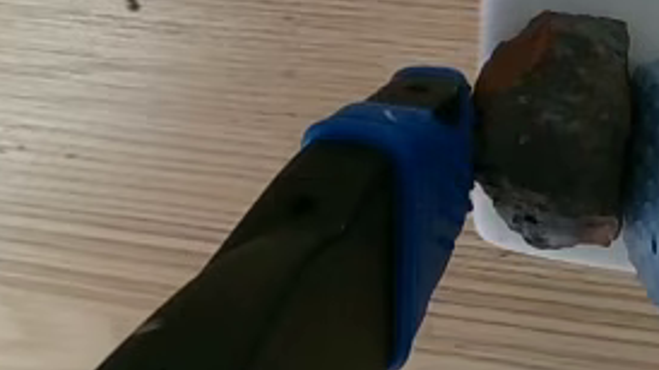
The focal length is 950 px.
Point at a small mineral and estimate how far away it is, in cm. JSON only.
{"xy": [551, 114], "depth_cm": 12.4}
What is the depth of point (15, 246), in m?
0.163
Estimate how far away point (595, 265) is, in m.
0.147
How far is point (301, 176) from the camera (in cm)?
10.7
